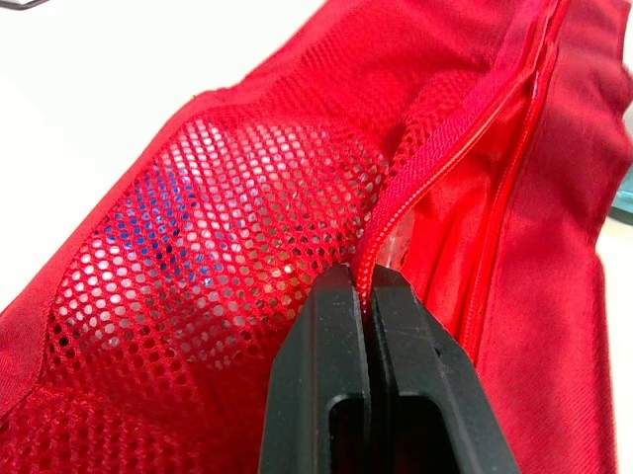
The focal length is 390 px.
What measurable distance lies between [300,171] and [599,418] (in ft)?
0.348

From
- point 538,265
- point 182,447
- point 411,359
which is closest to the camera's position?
point 411,359

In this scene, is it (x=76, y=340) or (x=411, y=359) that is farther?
(x=76, y=340)

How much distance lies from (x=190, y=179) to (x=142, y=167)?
0.065ft

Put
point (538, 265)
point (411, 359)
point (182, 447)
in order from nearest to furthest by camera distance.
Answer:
point (411, 359), point (182, 447), point (538, 265)

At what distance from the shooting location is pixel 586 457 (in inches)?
3.64

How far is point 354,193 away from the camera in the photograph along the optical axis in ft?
0.382

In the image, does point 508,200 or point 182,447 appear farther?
point 508,200

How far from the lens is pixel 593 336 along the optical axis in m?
0.108

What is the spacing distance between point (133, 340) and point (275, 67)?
0.128 meters

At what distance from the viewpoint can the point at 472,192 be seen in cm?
12.7

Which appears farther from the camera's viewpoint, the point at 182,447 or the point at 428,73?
the point at 428,73

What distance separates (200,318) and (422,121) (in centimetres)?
8.7

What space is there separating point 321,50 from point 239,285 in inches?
4.49

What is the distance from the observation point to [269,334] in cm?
9.6

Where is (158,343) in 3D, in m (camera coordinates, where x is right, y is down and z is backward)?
(-0.041, 0.027, -0.098)

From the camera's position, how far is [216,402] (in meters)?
0.091

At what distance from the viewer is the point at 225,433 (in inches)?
3.44

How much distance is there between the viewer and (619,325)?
0.359 feet

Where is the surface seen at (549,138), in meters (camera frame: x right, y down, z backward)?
(0.081, -0.036, -0.135)

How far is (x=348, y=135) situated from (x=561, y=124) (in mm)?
77

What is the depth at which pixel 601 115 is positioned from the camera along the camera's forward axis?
5.56 inches

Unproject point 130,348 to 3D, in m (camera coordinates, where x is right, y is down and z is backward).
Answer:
(-0.048, 0.028, -0.098)
